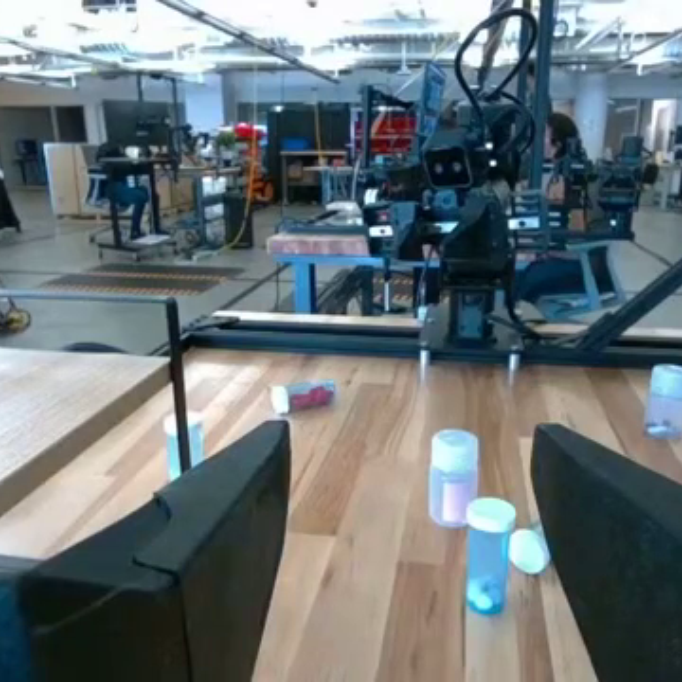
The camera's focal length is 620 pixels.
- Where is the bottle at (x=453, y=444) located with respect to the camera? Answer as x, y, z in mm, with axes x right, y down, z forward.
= (59, 67, 418)
